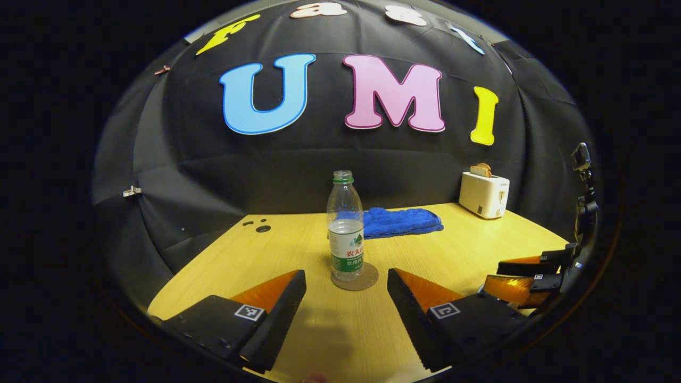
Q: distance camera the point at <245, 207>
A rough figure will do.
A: about 20 in
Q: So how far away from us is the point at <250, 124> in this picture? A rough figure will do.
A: about 15 in
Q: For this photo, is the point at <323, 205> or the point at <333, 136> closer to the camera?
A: the point at <333, 136>
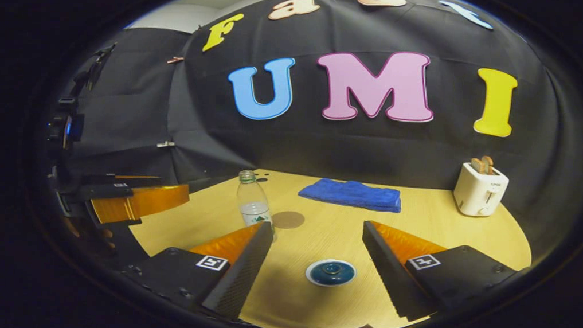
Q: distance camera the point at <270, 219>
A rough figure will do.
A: about 15 in
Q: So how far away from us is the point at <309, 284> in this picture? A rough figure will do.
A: about 11 in
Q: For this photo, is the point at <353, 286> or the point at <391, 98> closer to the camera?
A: the point at <353, 286>
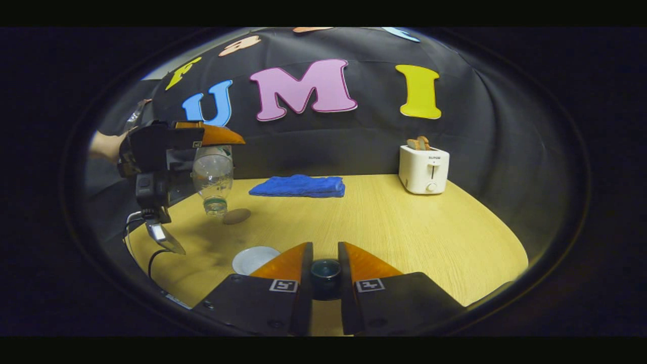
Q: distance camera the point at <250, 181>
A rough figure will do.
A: about 27 in
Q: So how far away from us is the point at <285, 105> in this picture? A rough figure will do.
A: about 20 in
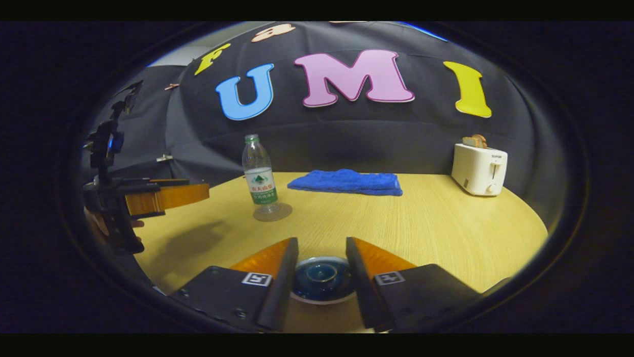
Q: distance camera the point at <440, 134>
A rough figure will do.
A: about 17 in
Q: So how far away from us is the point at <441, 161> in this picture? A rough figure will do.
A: about 19 in
